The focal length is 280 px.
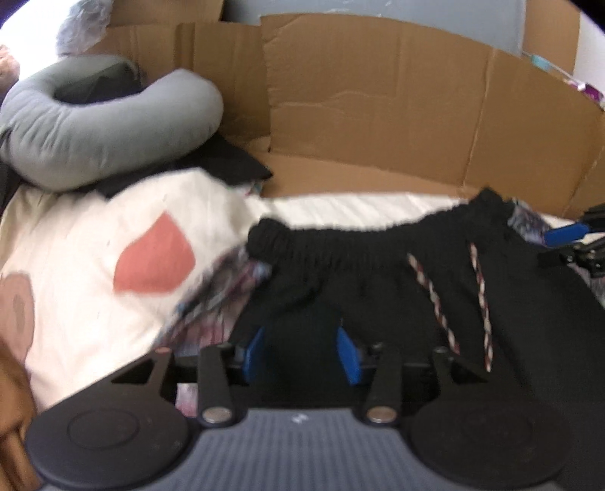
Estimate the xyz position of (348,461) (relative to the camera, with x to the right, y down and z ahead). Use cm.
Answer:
(0.9, 3.7, 4.1)

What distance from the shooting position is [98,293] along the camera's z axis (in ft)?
0.534

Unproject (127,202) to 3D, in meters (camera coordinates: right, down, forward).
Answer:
(-0.147, -0.048, 0.196)

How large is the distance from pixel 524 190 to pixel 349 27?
1.117 feet

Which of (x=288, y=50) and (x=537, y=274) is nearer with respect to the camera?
(x=537, y=274)

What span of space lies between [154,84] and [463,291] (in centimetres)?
37.5

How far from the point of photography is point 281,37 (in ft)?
0.878

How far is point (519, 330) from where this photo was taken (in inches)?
6.01

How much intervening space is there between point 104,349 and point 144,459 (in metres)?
0.164

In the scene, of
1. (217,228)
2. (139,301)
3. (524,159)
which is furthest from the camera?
(524,159)

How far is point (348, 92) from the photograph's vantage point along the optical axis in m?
0.313

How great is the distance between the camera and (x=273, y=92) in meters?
0.336

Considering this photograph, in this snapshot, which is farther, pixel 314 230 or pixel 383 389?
pixel 314 230

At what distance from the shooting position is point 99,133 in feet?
0.569

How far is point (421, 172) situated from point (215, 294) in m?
0.333

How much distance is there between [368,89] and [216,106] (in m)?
0.192

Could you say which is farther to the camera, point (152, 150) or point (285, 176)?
point (285, 176)

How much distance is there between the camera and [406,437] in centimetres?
4.7

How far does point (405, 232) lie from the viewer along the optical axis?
0.213m

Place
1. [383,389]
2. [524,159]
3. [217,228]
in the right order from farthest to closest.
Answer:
[524,159], [217,228], [383,389]

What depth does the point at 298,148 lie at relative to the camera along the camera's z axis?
0.393 meters

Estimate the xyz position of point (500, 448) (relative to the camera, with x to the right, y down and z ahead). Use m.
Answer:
(0.040, 0.038, 0.035)

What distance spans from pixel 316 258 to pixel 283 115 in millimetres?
268
